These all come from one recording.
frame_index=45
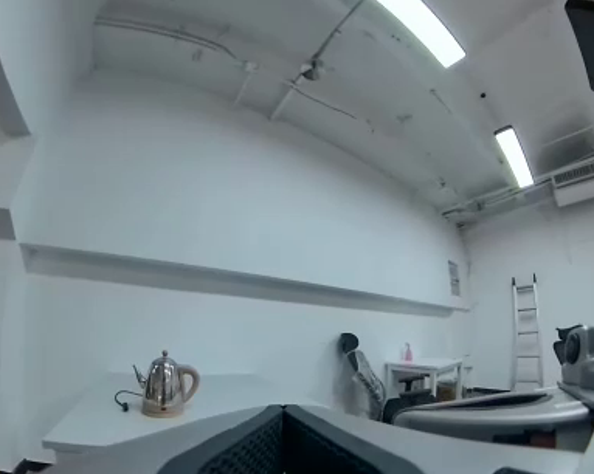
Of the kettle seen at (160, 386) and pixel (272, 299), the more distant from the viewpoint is pixel (272, 299).
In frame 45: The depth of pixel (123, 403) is 0.61 m.
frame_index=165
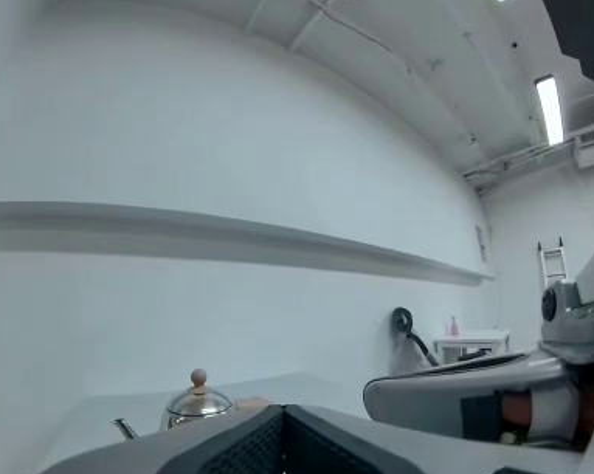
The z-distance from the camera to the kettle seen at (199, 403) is 0.24 m.
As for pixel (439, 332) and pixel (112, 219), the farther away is pixel (439, 332).
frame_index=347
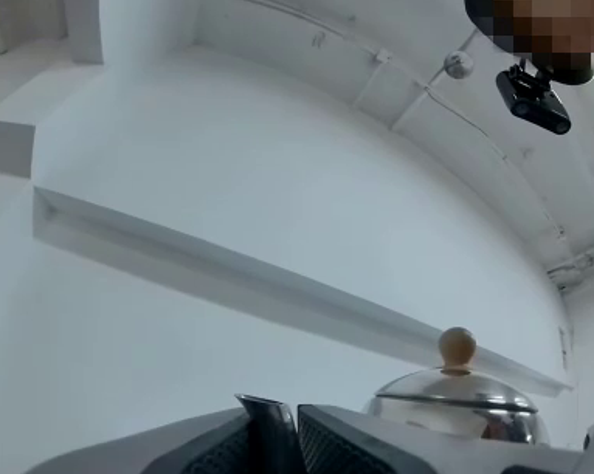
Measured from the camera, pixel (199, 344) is 0.70 m away.
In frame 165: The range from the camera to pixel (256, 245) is 1.16 m.
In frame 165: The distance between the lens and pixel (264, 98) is 1.34 m.
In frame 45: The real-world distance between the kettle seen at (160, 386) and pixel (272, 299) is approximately 1.17 m.
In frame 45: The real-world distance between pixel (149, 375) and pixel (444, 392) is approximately 3.12 m.
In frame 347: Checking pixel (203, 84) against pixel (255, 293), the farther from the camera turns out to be pixel (203, 84).
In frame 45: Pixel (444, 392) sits 2.18 m from the camera.
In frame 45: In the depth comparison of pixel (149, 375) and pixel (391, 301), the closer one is pixel (149, 375).
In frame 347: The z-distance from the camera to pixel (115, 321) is 0.63 m.
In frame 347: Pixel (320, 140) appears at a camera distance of 1.32 m.
